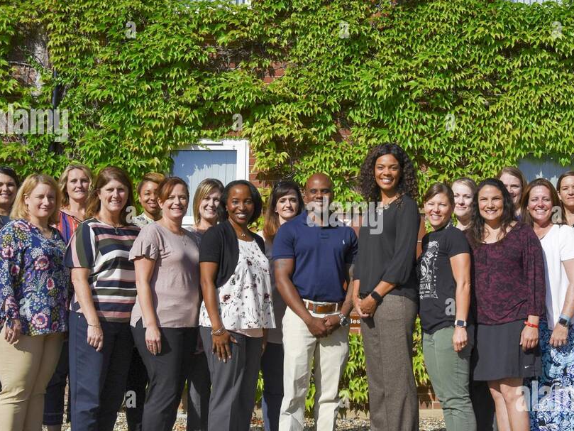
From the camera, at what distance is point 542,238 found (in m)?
4.84

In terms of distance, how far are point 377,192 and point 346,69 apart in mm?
3634

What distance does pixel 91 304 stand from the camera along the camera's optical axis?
4718 millimetres

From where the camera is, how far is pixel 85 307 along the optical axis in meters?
4.70

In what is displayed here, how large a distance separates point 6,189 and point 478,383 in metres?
4.01

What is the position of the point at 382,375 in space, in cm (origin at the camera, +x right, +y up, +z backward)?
(67, -112, -461)

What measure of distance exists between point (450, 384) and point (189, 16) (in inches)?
230

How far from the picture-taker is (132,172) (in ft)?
27.2

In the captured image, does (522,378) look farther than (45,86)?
No

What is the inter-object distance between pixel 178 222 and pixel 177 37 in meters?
3.99

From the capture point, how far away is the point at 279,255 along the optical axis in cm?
487

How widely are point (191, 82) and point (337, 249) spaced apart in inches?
165

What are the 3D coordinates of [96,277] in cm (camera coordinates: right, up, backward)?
(-134, -44, -485)

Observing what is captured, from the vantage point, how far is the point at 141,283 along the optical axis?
468 cm

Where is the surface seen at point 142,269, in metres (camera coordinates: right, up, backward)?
(-0.98, -0.37, -4.68)

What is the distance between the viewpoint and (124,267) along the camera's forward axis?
4.87 metres

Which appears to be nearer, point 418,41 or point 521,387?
point 521,387

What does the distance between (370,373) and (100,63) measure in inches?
223

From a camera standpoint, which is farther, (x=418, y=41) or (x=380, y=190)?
(x=418, y=41)

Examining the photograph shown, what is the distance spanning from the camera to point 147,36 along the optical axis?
8.41m

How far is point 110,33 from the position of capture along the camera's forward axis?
8.52 m
